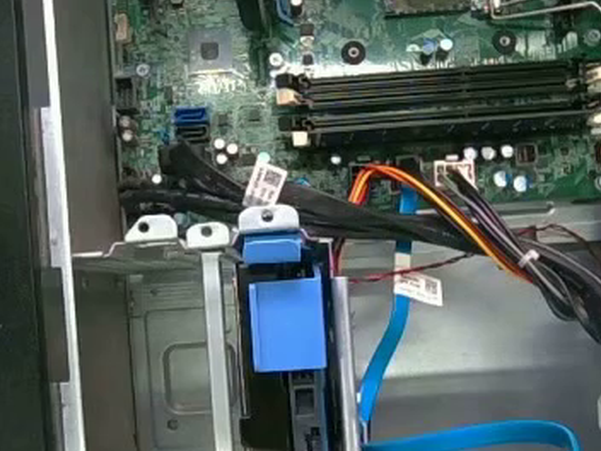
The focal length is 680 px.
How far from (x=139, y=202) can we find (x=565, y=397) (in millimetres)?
242

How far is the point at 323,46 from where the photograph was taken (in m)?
0.35

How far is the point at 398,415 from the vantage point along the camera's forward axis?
35.1 cm

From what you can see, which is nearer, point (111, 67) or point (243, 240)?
point (243, 240)

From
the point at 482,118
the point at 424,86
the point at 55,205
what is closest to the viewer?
the point at 55,205

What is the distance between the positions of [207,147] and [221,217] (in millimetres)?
68

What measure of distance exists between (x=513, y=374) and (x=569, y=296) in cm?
9.3

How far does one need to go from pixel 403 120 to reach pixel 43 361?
0.704 feet

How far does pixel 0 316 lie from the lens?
7.04 inches

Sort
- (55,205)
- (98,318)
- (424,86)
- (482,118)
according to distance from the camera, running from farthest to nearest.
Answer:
(424,86), (482,118), (98,318), (55,205)

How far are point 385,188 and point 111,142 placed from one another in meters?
0.14

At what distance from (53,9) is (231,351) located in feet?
0.36

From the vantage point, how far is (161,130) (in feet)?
1.13

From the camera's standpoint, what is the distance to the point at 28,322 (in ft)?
0.59

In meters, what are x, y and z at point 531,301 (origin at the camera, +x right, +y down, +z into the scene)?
(0.122, 0.040, 0.358)

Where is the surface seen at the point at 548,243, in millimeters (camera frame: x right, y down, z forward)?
(127, 10, 348)

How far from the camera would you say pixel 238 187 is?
0.907 feet

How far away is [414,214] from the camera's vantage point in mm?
297

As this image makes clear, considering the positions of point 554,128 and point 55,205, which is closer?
point 55,205

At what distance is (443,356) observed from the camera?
1.163 ft

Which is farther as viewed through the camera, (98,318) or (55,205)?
(98,318)

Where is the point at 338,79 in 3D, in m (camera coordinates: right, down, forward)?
(0.019, -0.071, 0.340)

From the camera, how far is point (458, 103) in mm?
341
